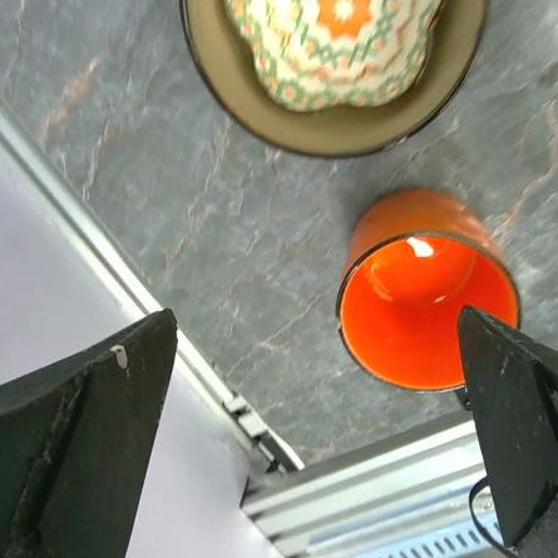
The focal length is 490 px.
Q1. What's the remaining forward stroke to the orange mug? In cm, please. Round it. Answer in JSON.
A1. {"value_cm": 12}

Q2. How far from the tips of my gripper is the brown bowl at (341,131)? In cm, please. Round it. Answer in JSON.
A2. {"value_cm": 11}

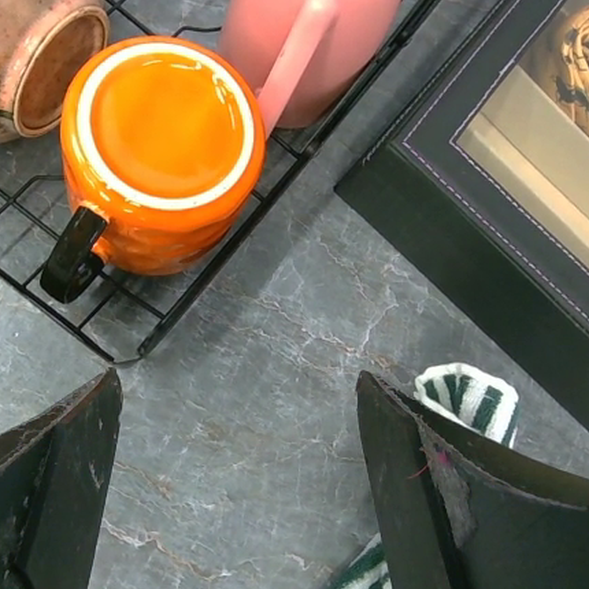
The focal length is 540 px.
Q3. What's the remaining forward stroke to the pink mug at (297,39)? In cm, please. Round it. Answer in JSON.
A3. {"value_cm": 16}

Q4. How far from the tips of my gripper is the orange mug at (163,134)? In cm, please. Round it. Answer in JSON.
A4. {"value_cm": 12}

